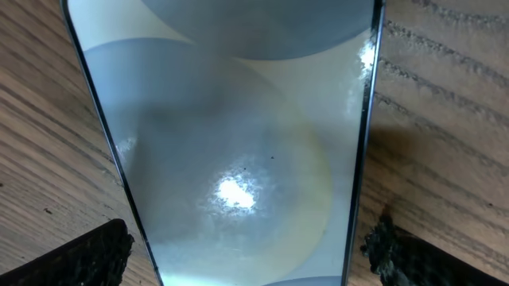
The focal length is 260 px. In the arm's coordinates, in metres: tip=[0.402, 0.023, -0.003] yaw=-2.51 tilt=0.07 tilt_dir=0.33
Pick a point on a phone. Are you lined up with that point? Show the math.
Phone: at (231, 80)
Where the gripper would land: (252, 233)
Gap right in the picture ≈ -0.007 m
Gap up in the picture ≈ 0.057 m
Picture right, in the arm's axes = (cos(yaw), sin(yaw)) = (cos(-2.51), sin(-2.51)) = (-0.807, -0.590)
Picture up, in the arm's axes = (-sin(yaw), cos(yaw)) = (0.590, -0.807)
Move = gap right * picture right + gap up * picture up = -0.007 * (-0.807, -0.590) + 0.057 * (0.590, -0.807) = (0.039, -0.042) m
Target = tip + move = (0.402, 0.023) + (0.039, -0.042) = (0.441, -0.019) m
Length of the move = sqrt(0.039^2 + (-0.042)^2) = 0.057 m
Lined up (within 0.02 m)? 0.057 >= 0.02, so no
